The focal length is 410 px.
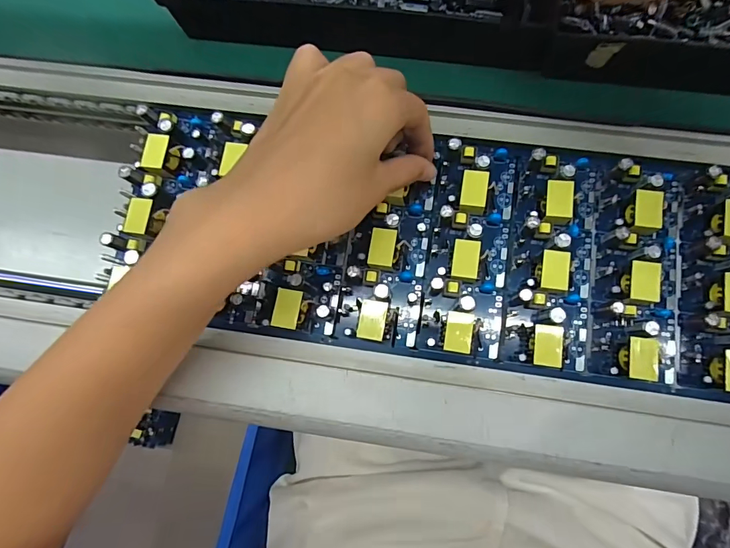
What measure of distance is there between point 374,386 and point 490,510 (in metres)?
0.199

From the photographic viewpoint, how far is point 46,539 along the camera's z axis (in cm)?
21.5

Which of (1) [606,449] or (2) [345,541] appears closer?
(1) [606,449]

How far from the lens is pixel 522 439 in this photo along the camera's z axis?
0.211 meters

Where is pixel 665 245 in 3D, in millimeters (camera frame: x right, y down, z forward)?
(176, -17, 229)

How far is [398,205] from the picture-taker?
0.254 metres

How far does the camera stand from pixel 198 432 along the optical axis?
946 millimetres

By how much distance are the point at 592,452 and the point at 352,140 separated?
19.7 centimetres

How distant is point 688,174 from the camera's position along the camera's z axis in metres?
0.232

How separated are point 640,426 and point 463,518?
185 mm

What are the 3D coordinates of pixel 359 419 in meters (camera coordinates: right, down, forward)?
(-0.002, 0.078, 0.220)

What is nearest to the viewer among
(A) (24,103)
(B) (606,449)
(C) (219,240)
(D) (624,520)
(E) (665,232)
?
(C) (219,240)

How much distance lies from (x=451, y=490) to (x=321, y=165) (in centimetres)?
29.4

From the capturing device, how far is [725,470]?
0.653ft

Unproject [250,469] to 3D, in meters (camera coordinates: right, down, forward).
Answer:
(-0.188, 0.323, 0.695)

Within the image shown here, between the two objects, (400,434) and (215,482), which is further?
(215,482)

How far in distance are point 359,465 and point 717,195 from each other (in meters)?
0.341

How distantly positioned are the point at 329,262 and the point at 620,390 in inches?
7.01

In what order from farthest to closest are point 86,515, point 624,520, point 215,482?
point 215,482, point 86,515, point 624,520

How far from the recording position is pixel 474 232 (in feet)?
0.748

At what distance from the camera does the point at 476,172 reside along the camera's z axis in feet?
0.772

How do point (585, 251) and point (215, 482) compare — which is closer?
point (585, 251)

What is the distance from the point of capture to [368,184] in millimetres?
192
